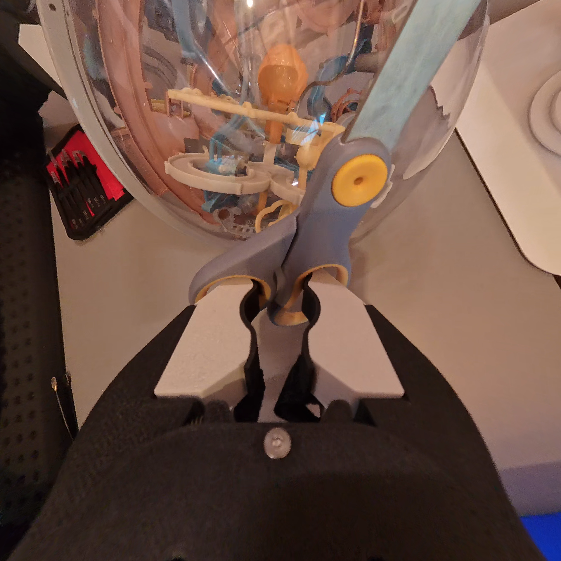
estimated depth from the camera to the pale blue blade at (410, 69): 60mm
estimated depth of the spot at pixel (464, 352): 185mm
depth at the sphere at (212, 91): 110mm
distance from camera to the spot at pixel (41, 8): 88mm
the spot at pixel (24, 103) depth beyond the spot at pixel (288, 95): 230mm
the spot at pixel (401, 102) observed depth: 64mm
